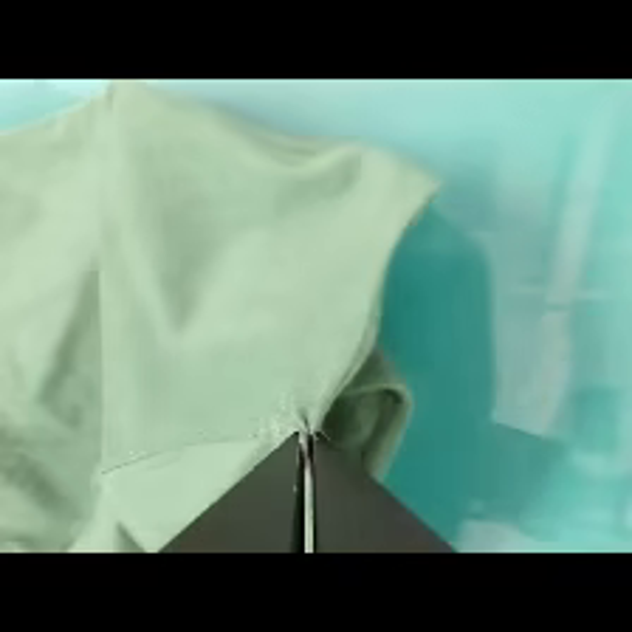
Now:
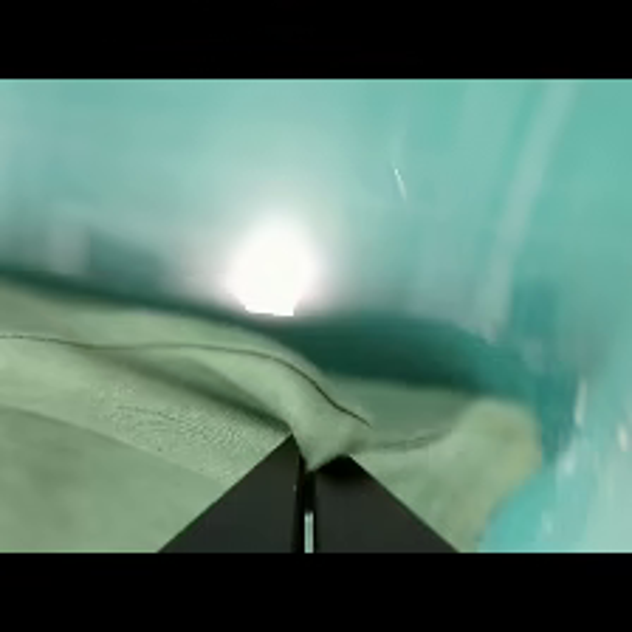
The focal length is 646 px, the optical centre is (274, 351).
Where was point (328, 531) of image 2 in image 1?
on the gripper
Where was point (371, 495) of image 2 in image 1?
on the gripper
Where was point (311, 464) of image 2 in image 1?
on the gripper
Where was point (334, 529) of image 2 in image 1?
on the gripper
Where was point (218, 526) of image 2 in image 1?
on the gripper
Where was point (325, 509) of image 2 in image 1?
on the gripper
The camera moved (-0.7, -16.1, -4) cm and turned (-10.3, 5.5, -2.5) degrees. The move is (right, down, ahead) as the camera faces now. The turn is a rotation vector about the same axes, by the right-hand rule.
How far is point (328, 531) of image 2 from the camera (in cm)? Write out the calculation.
Match in image 1: it moves with the camera, so can't triangulate
Estimated depth ≈ 11.6 cm
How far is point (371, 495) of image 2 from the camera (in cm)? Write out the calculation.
Match in image 1: it moves with the camera, so can't triangulate
Estimated depth ≈ 12.6 cm
